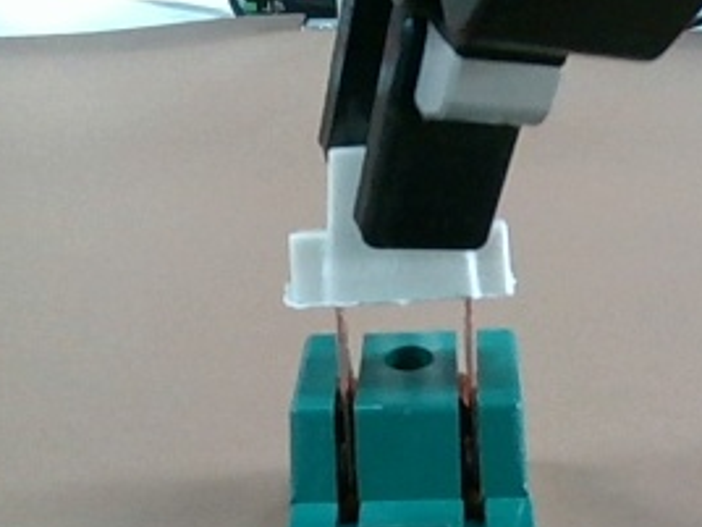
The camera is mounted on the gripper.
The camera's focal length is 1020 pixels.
**Question:** Compute the norm of the vector from the spot at pixel [195, 460] to the spot at pixel [643, 386]. [cm]
**Answer:** Roughly 11.3 cm.

**Question:** How far does the spot at pixel [609, 121] lie from the point of view of this shot? [cm]
**Answer:** Around 43.2 cm.

**Question:** Tell me the distance from the viewpoint to the spot at pixel [603, 483]. [cm]
**Answer:** That's 21.9 cm.

**Question:** Taking the spot at pixel [195, 460] as the reference, how far behind it is the spot at pixel [650, 124] in depth? [cm]
**Answer:** Roughly 18.9 cm.

**Question:** What's nearer the camera in this picture, the spot at pixel [643, 386] or the spot at pixel [328, 153]?
**Answer:** The spot at pixel [328, 153] is in front.

**Question:** Compute the depth of the spot at pixel [491, 237] in camera coordinates. [cm]
**Answer:** It's 17.2 cm away.

